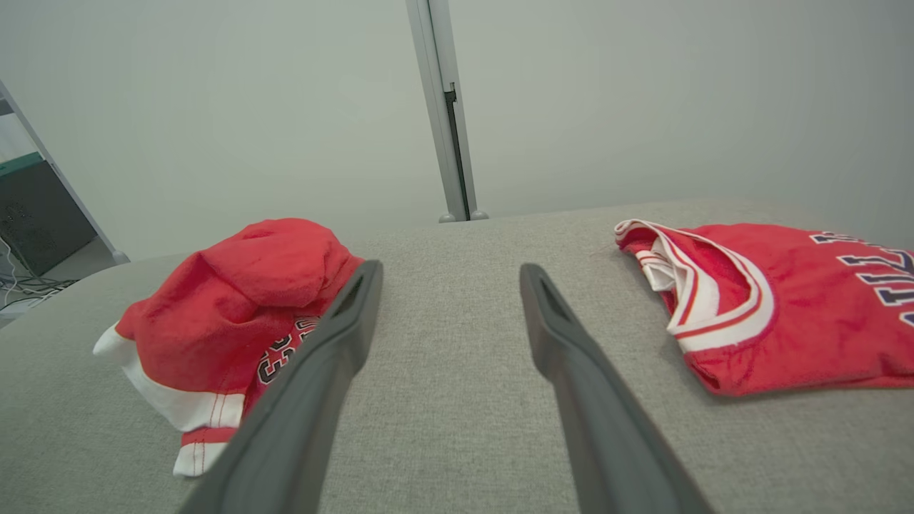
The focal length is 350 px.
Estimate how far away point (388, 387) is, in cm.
23.6
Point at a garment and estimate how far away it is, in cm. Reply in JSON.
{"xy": [243, 300], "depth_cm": 22.4}
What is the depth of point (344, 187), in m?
0.756
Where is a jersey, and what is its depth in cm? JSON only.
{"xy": [785, 300], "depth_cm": 21.8}
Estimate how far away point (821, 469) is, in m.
0.156
